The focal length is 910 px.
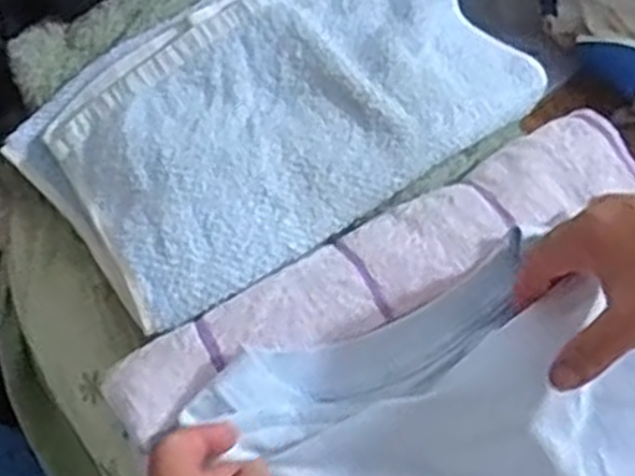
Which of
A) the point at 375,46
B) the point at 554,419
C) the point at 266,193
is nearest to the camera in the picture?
the point at 554,419

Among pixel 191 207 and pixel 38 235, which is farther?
pixel 38 235

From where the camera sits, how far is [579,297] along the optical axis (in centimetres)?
47.8

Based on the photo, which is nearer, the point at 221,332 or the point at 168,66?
the point at 221,332

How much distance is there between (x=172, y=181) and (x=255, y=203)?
0.050 metres

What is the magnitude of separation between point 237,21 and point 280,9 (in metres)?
0.028

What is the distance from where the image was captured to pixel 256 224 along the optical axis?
520mm

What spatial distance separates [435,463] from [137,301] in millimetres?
181

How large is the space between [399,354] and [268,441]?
0.289 ft

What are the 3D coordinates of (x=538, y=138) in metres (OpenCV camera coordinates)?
(0.138, -0.062, 0.574)

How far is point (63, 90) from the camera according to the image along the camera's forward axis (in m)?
0.577

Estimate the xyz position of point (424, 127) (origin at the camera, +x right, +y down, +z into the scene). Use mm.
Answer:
(64, -67, 557)

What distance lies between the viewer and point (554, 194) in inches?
21.48

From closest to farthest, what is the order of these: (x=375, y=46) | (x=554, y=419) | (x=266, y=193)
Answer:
(x=554, y=419)
(x=266, y=193)
(x=375, y=46)

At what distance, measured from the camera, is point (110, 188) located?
1.767ft

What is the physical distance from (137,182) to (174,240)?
0.049 meters

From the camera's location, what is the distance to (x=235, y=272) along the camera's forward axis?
50.6 cm

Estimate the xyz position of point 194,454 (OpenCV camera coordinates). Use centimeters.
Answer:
(-5.7, 10.0, 41.8)

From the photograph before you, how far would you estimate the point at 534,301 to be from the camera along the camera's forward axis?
0.482 m

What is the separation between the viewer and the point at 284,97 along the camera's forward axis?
568 millimetres

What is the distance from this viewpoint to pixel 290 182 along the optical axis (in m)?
0.536

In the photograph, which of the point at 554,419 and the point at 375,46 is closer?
the point at 554,419

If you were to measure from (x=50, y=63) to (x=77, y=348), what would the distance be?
18.3 centimetres
